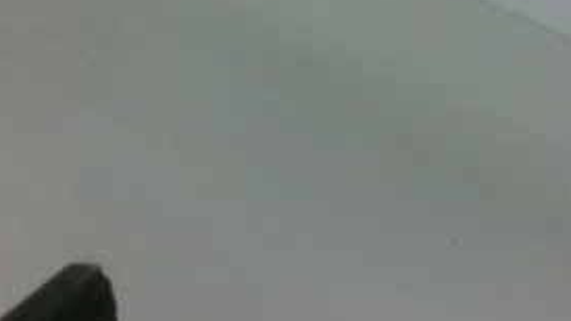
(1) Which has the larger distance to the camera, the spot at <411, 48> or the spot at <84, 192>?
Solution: the spot at <411, 48>
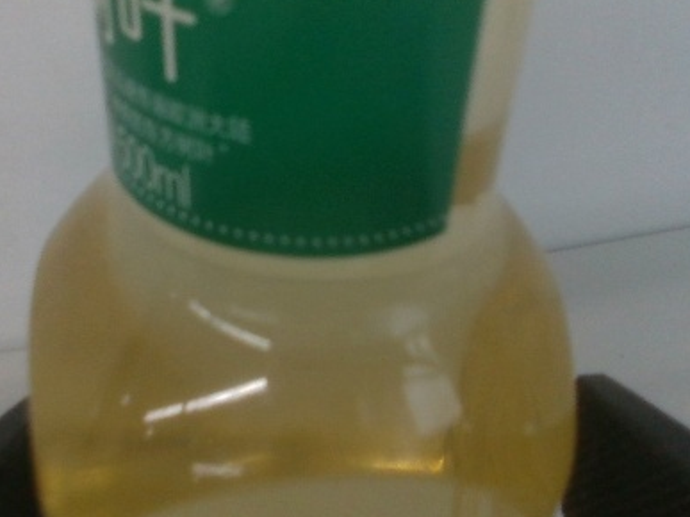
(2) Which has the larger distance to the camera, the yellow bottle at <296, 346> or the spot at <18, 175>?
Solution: the yellow bottle at <296, 346>
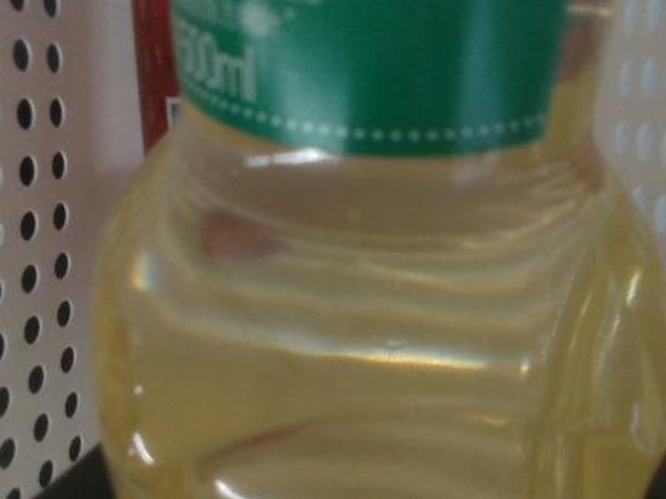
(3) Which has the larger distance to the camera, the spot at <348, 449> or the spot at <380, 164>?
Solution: the spot at <380, 164>
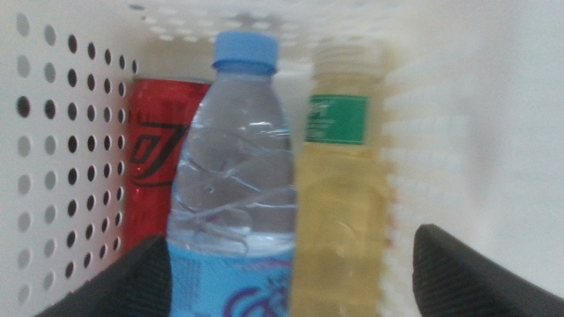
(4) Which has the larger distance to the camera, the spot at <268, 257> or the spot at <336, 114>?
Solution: the spot at <336, 114>
